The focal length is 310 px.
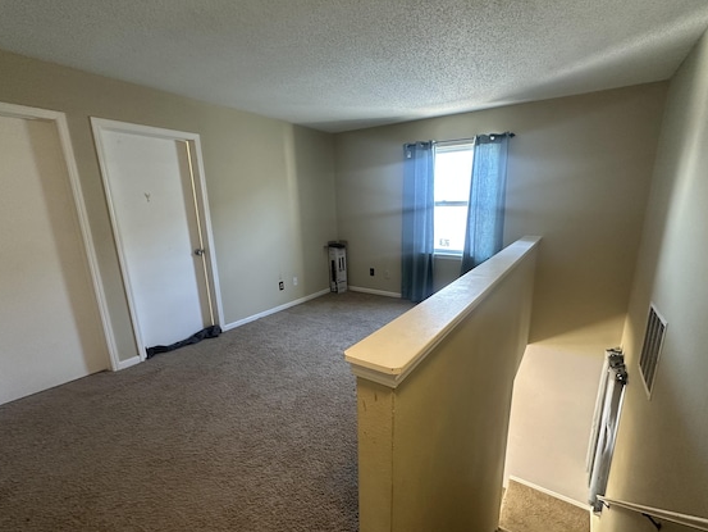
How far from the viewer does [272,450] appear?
72.2 inches

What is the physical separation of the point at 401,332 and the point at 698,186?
6.51ft

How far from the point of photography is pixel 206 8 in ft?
5.71

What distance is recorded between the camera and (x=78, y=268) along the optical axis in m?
2.66

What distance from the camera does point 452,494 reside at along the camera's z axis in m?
1.34

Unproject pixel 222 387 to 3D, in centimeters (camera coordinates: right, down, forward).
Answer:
(-104, 98, 251)

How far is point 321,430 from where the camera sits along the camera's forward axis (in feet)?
6.53

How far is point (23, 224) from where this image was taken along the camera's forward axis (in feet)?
7.88

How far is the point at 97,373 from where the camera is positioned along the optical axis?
2.77 m

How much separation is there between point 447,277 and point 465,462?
2.98 m

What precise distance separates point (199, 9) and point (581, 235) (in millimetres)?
3719

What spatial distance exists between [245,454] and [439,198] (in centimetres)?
358

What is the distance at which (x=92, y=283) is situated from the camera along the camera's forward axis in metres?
2.67

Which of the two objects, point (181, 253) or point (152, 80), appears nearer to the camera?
point (152, 80)

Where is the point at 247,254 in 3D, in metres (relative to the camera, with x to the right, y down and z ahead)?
(-1.27, -0.12, 3.89)

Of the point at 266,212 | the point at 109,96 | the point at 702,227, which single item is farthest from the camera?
the point at 266,212

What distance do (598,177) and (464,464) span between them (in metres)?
3.18

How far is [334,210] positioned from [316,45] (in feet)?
9.72

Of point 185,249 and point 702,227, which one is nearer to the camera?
point 702,227

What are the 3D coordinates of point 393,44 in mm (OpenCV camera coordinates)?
(268, -1428, 2099)

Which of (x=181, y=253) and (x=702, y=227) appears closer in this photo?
(x=702, y=227)

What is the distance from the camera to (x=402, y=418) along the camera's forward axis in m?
0.85

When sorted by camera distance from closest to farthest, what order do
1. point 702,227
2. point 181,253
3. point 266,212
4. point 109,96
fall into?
point 702,227 → point 109,96 → point 181,253 → point 266,212
